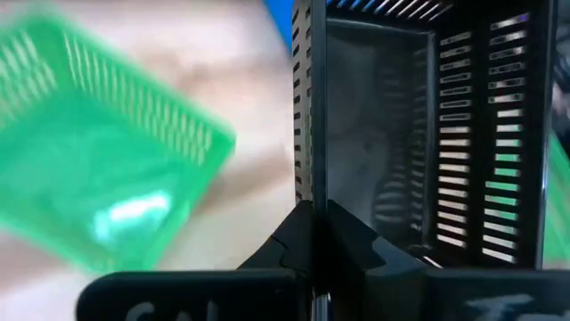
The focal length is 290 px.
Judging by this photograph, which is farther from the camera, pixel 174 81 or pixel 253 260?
pixel 174 81

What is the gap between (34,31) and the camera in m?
0.185

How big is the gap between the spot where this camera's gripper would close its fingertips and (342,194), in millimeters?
51

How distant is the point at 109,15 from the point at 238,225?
22.5 cm

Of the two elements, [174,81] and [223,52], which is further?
[223,52]

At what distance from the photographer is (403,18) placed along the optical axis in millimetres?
154

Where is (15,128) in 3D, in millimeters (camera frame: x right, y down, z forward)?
(-195, -25, 205)

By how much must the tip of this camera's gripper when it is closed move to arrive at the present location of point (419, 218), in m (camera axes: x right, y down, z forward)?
(0.067, 0.014, 0.059)

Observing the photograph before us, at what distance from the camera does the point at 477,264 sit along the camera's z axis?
15.1 centimetres

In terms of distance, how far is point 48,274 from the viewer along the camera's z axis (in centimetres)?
18.5

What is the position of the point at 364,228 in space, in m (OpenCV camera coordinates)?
(0.021, 0.018, 0.079)

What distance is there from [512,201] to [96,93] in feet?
0.928

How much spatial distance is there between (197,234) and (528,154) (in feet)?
0.710

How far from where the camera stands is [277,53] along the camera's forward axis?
0.328 m

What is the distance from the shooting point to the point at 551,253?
33.9 centimetres

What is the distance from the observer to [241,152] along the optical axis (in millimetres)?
270

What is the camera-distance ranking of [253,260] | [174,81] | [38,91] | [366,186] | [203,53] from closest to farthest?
1. [253,260]
2. [366,186]
3. [38,91]
4. [174,81]
5. [203,53]

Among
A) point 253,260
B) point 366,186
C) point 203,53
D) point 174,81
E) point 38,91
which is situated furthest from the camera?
point 203,53

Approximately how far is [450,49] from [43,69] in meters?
0.270

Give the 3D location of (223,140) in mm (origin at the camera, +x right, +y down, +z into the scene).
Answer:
(-46, -16, 206)

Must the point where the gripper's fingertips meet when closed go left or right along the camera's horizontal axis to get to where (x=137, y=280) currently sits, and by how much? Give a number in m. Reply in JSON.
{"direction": "left", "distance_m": 0.029}

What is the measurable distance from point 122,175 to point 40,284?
84mm

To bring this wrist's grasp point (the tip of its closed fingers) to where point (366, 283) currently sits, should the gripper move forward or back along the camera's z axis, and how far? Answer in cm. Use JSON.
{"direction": "back", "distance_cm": 5.4}

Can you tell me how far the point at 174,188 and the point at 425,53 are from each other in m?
0.202

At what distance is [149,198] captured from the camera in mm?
224

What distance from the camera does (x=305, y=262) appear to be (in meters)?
0.062

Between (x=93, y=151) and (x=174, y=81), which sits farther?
(x=174, y=81)
